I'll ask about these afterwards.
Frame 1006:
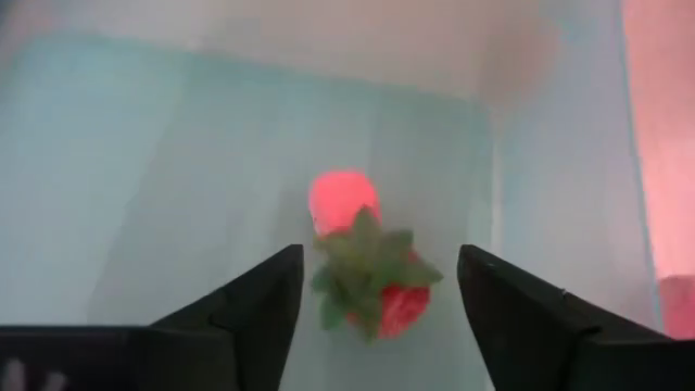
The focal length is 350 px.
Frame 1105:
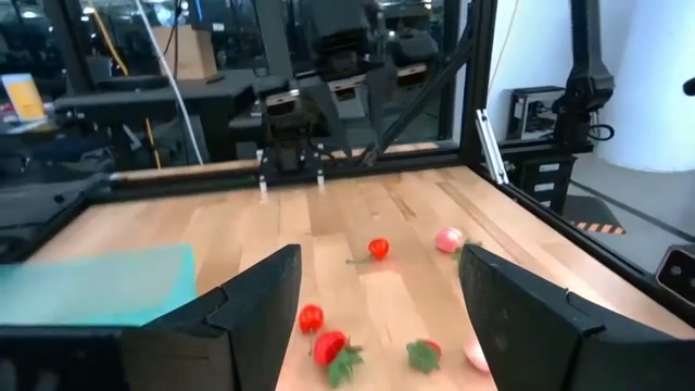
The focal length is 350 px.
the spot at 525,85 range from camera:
331 cm
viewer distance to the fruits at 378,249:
43 cm
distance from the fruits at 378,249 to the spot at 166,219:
36 cm
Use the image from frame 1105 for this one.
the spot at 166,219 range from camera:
56 cm
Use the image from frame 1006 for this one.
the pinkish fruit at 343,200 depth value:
13 cm
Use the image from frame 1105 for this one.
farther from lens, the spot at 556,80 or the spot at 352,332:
the spot at 556,80
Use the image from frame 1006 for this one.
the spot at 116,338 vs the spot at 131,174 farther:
the spot at 131,174
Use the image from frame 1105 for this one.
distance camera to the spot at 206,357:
5 cm
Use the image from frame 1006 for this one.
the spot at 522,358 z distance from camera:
7 cm
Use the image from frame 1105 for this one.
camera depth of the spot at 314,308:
33 cm
